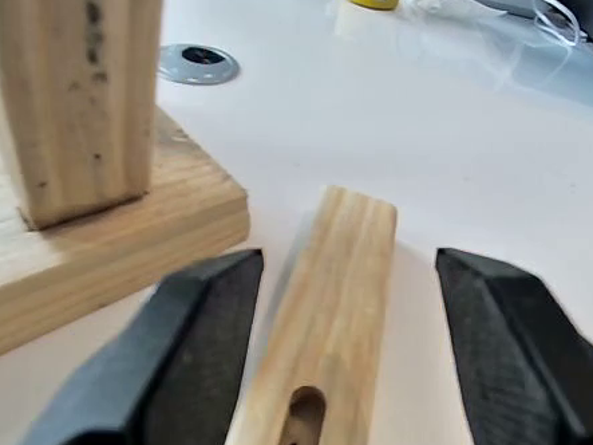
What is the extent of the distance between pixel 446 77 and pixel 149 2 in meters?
0.303

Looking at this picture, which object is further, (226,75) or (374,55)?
(374,55)

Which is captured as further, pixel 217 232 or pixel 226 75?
pixel 226 75

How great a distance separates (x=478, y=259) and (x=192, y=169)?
121mm

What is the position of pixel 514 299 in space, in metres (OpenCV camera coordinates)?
(0.037, 0.013, 0.066)

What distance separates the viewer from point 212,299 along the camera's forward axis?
7.4 centimetres

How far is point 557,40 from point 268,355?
0.552 metres

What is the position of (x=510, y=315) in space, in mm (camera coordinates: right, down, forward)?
(35, 15, 63)

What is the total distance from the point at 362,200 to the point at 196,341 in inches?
4.68

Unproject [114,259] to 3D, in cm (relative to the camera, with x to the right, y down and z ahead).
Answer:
(-5.8, 1.2, 13.8)

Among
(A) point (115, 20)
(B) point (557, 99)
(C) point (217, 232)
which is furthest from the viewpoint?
(B) point (557, 99)

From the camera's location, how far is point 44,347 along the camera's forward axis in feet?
0.436

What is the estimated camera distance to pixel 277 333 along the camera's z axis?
12.4 centimetres

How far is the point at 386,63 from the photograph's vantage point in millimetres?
349

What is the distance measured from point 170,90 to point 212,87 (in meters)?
0.026

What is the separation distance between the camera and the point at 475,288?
7.5 centimetres

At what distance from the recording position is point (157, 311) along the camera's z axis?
69 mm

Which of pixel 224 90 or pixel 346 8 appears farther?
pixel 346 8

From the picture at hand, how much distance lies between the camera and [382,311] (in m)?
0.132

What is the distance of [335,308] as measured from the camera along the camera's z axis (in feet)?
0.430

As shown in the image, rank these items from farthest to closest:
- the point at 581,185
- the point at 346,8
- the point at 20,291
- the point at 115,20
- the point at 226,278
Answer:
the point at 346,8 → the point at 581,185 → the point at 20,291 → the point at 115,20 → the point at 226,278

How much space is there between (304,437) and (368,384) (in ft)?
0.075

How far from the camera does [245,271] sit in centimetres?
9.2
